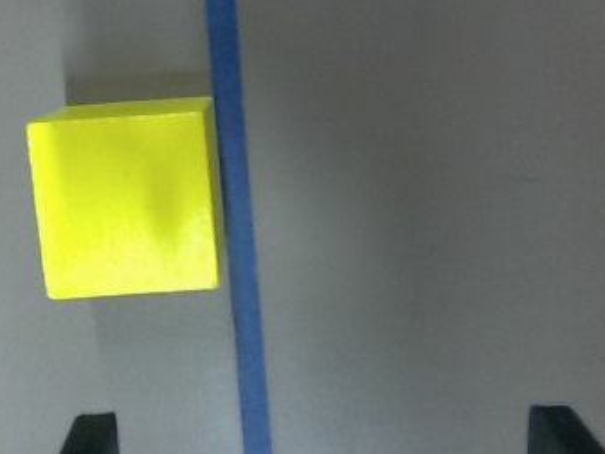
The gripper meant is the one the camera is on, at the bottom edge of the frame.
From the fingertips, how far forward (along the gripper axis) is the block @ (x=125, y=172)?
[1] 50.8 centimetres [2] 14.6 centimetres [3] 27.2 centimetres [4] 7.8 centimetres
[4] 7.8 centimetres
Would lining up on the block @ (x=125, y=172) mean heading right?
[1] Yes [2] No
[2] No
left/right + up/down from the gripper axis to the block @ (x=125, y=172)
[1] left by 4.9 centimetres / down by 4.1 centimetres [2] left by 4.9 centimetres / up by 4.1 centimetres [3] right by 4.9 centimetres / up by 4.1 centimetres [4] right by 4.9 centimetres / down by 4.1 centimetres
[2] left by 4.9 centimetres / up by 4.1 centimetres
